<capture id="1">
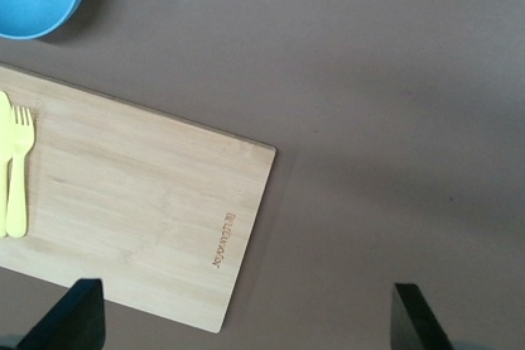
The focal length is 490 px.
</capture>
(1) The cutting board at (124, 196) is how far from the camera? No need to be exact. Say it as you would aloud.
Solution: fifty-five centimetres
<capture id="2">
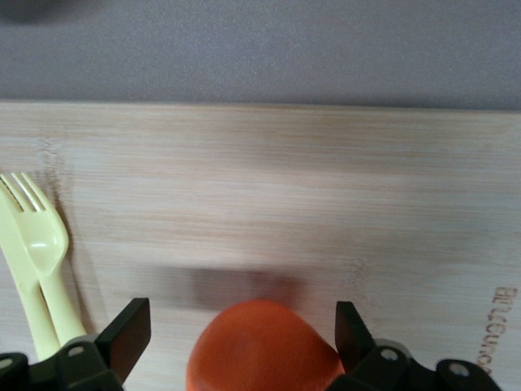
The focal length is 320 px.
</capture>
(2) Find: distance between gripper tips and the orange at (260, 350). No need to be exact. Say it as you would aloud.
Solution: four centimetres
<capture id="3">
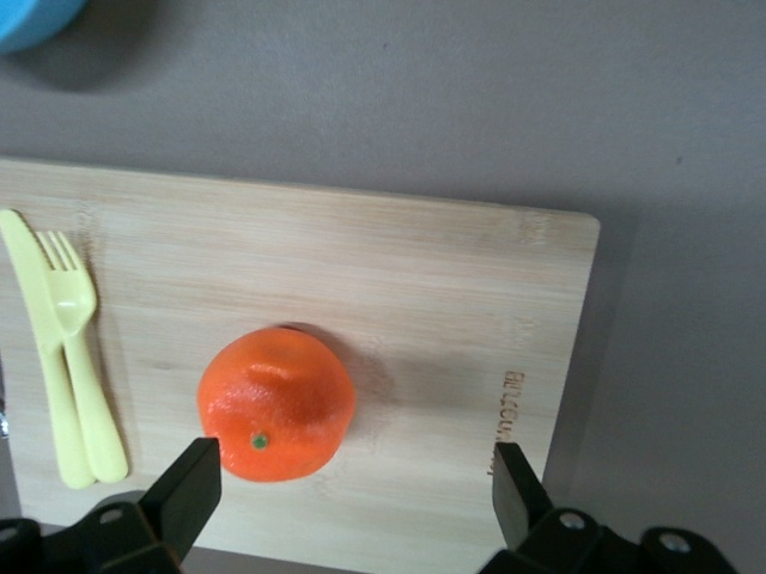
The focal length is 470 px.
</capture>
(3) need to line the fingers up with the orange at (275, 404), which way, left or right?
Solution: left
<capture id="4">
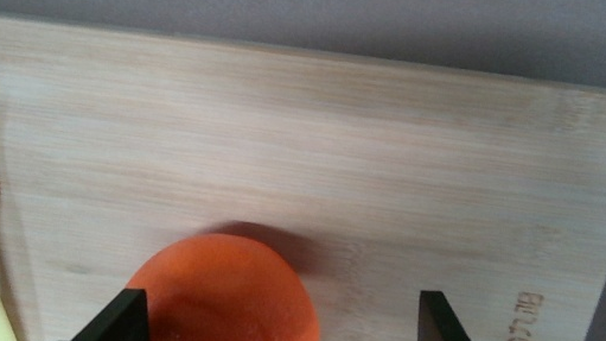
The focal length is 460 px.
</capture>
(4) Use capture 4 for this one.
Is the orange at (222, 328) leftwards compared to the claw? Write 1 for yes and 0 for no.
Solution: 1
